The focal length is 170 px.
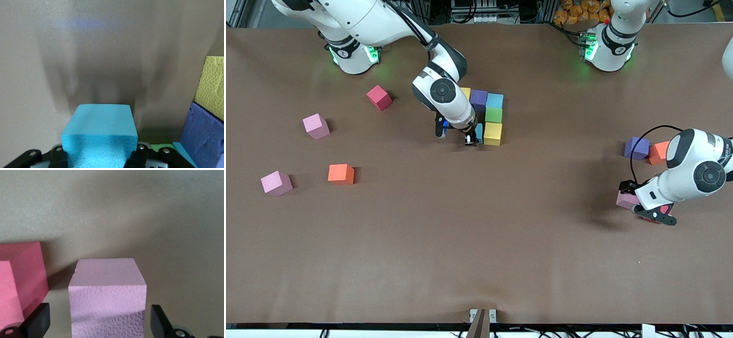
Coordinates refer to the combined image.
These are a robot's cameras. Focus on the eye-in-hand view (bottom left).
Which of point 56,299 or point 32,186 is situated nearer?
point 32,186

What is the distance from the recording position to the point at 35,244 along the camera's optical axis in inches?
6.78

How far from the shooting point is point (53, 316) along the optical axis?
0.210 m

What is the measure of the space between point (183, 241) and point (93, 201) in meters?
0.105

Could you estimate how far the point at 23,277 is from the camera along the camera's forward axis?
0.472ft

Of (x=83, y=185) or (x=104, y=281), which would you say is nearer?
(x=104, y=281)

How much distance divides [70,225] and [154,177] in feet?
0.320

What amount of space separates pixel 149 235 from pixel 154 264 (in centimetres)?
3.4

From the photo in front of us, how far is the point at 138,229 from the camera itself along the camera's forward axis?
0.598ft

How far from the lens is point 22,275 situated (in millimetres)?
142

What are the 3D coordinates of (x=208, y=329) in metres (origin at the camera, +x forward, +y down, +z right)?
(0.224, 0.097, 0.124)

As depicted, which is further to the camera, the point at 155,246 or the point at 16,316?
the point at 155,246

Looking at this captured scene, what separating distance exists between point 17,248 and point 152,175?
14.6 cm

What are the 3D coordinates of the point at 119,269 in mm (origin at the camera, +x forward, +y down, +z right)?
(164, 14, 7)

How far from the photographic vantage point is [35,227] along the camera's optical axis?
0.582 feet

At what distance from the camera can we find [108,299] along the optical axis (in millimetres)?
136

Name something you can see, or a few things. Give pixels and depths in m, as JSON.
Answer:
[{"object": "red block", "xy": [3, 286], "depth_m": 0.131}, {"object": "pink block", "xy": [108, 301], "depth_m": 0.137}]

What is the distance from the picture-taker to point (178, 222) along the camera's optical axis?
0.181m
